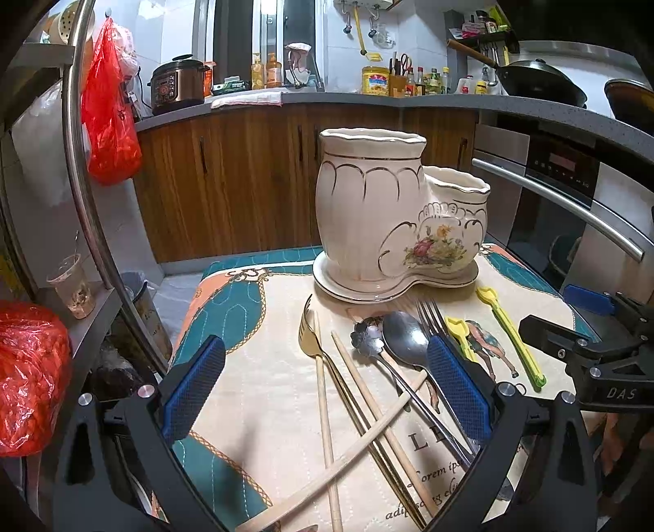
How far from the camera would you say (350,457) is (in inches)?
4.28

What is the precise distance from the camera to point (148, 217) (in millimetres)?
958

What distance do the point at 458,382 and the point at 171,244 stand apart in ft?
4.175

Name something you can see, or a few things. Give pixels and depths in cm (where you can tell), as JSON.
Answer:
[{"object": "steel spoon", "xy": [404, 337], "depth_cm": 18.7}, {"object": "gold fork", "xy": [310, 339], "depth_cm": 20.2}, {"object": "metal rack", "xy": [82, 184]}, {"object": "flower spoon", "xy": [365, 337], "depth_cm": 18.3}, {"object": "cream ceramic utensil holder", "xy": [379, 213], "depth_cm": 17.2}]

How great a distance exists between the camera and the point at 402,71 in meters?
1.073

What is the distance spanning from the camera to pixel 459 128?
1.952ft

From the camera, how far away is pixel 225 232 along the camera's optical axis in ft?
3.561

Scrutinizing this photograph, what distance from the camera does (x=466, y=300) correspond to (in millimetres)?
237

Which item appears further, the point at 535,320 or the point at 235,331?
the point at 235,331

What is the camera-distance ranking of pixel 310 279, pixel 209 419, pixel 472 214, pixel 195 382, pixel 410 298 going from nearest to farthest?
1. pixel 195 382
2. pixel 209 419
3. pixel 472 214
4. pixel 410 298
5. pixel 310 279

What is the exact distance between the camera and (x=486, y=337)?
0.193m

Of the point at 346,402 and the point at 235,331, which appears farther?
the point at 235,331

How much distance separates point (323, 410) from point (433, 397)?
80mm

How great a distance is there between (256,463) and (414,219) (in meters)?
0.201

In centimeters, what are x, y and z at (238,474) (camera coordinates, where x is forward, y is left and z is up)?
(10.6, 5.1, -12.3)

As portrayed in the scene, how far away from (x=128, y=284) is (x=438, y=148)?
1162mm

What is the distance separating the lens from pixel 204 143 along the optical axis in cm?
85.0

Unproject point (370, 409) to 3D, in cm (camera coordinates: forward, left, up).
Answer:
(15.0, -3.2, -9.6)
